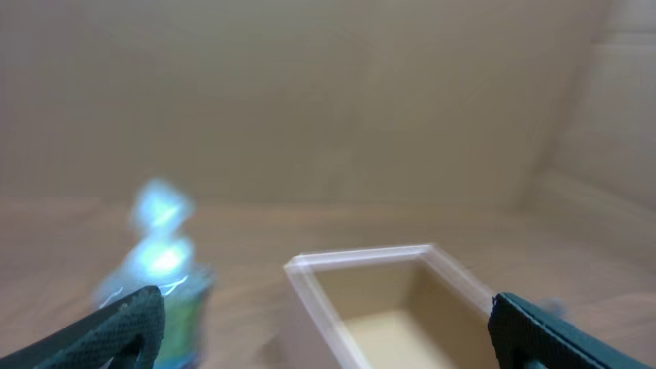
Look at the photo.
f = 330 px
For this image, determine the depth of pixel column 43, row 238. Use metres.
about 0.415 m
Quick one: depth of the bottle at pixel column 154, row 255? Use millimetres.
about 241 mm
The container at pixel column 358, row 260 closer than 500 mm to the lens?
yes
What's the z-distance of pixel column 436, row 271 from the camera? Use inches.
about 16.0 in
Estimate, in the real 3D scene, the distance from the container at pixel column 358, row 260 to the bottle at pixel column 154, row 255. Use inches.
about 8.1 in
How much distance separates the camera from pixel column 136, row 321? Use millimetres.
about 82 mm
